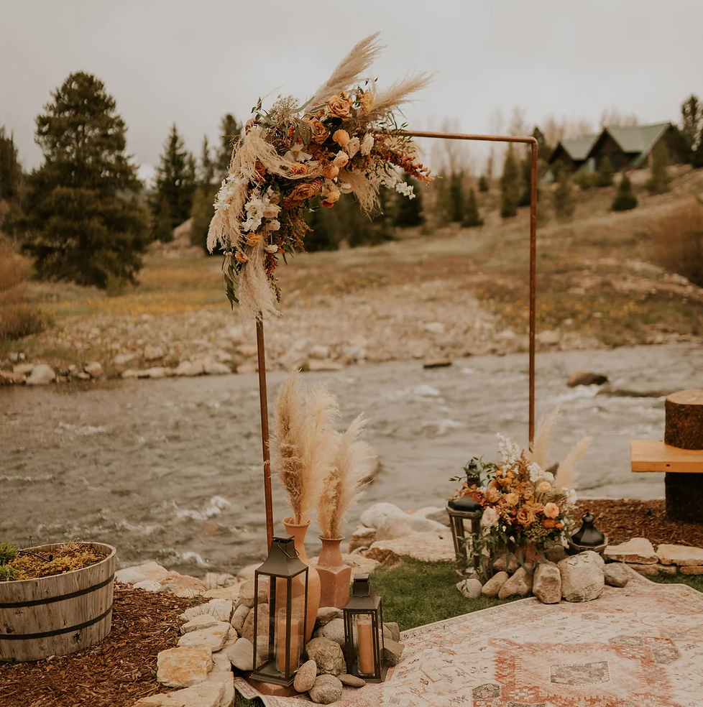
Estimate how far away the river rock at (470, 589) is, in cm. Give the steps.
Edge pixels: (456, 586), (482, 586)
Actual size ~ 13.9 cm
Size in pixels = 482 - 456 = 26 px
Focal length ~ 730 px
Depth = focal length * actual size / size in pixels = 730 * 13.9 / 26 = 390.3 cm
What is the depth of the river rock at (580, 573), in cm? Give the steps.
Edge pixels: (584, 551), (584, 601)
Actual size ~ 26.0 cm
Size in pixels = 601 - 551 = 50 px
Depth = focal length * actual size / size in pixels = 730 * 26.0 / 50 = 379.6 cm
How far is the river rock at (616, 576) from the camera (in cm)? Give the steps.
Edge pixels: (604, 575), (630, 575)
Actual size ~ 14.1 cm
Size in pixels = 630 - 604 = 26 px
Depth = focal length * actual size / size in pixels = 730 * 14.1 / 26 = 395.9 cm
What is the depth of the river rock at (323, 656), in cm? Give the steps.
Edge pixels: (307, 656), (344, 656)
Actual size ~ 14.8 cm
Size in pixels = 344 - 307 = 37 px
Depth = focal length * actual size / size in pixels = 730 * 14.8 / 37 = 292.0 cm
